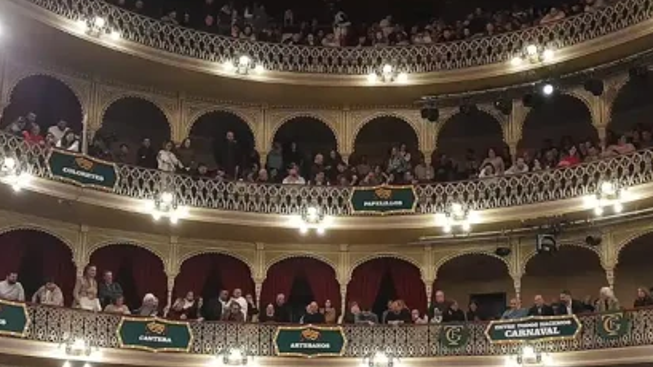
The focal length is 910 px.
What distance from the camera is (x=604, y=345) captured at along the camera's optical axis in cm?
1805

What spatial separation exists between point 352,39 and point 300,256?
6.24m

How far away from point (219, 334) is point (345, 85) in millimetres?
6631

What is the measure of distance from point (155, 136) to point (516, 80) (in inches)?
362

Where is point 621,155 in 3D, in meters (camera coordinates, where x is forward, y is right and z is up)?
(18.80, 6.10, 0.58)

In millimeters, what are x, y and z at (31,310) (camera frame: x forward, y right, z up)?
(17918, -5792, -2487)

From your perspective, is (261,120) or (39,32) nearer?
(39,32)

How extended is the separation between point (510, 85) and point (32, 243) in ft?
38.0

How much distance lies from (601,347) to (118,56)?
12.0m

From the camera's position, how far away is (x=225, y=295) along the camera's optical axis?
68.3 ft

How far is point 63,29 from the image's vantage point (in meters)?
18.9

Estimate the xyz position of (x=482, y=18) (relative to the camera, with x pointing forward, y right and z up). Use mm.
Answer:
(23431, 4039, 4268)

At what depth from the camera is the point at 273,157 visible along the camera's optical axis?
73.8 ft

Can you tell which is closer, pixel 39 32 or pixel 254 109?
pixel 39 32

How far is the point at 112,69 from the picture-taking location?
21142 millimetres

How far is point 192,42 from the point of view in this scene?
21.3 meters

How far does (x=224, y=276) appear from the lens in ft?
73.4

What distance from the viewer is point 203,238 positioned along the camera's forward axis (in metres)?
21.8

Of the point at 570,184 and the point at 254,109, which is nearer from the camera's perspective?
the point at 570,184

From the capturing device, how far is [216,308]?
20438 millimetres

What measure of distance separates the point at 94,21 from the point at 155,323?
656 cm
